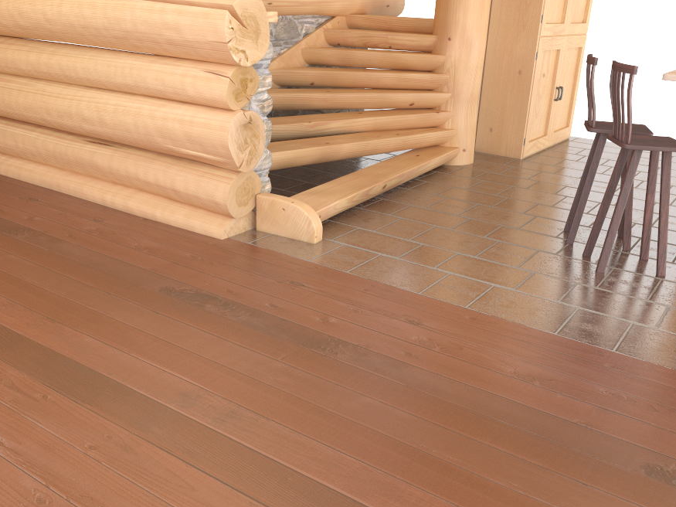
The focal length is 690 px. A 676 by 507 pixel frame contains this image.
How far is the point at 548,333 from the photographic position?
364 cm

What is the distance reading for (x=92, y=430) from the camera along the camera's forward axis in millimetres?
2670

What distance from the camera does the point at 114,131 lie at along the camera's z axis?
5.18 meters

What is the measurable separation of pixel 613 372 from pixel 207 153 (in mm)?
2913

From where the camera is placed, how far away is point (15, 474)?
2.41 m

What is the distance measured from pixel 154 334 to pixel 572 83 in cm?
712

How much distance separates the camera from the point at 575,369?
3.29 metres

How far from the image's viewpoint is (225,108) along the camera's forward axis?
15.0 feet

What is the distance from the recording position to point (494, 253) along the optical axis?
4.77 m

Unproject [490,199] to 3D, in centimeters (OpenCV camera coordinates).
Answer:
(136, -48, 609)

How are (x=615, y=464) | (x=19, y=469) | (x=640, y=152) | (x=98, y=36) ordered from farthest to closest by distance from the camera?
(x=98, y=36) > (x=640, y=152) > (x=615, y=464) > (x=19, y=469)

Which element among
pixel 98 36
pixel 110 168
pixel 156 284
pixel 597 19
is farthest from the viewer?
pixel 597 19

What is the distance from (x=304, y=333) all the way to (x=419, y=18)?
4759 millimetres

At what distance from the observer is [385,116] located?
6.64m

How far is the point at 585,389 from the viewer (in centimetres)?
311

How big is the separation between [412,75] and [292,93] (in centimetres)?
133

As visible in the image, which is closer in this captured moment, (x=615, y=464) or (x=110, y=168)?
(x=615, y=464)

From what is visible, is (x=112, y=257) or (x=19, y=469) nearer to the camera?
(x=19, y=469)

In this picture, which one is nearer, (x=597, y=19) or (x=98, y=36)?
(x=98, y=36)

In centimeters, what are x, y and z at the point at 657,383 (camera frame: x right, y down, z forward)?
(150, 61, 319)

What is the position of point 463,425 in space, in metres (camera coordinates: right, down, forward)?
(0.51, 0.71, 2.81)

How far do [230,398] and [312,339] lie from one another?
0.66m

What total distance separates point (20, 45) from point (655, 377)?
532 cm
